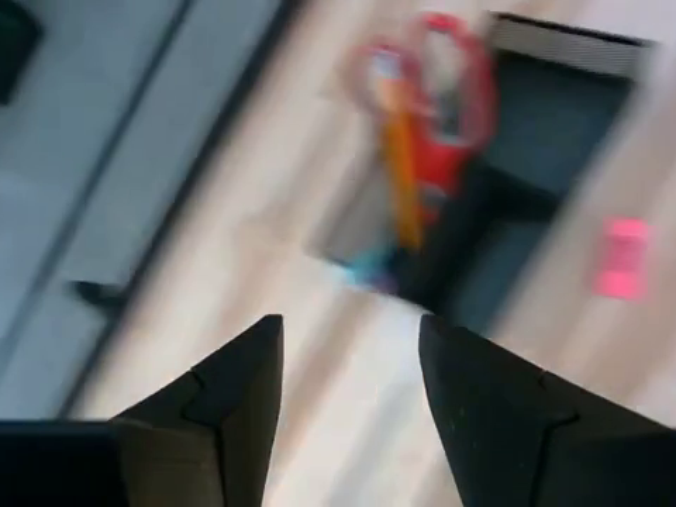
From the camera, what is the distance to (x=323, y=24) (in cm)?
43.9

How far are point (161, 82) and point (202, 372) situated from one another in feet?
6.52

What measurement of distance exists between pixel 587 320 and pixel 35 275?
2.18 m

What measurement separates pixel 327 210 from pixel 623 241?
217mm

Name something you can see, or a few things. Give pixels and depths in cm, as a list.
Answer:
- orange pen (402,161): 26.7 cm

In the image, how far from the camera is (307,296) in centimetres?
38.8

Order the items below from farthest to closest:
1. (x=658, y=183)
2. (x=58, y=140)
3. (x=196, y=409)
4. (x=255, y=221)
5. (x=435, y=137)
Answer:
(x=58, y=140)
(x=255, y=221)
(x=658, y=183)
(x=435, y=137)
(x=196, y=409)

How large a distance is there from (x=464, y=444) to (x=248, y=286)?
34.7cm

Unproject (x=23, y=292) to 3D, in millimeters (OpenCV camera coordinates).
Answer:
(-1386, 170, 1917)

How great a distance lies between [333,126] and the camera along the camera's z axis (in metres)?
0.41

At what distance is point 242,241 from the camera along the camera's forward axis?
0.43 meters

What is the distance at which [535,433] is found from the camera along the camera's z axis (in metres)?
0.06

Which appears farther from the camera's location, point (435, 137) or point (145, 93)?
point (145, 93)

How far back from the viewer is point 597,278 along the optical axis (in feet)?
1.00

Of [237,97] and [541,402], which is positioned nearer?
[541,402]

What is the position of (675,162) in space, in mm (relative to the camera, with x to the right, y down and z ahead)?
(216, -58, 302)

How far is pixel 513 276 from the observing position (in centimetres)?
32.4

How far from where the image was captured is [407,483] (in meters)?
0.33
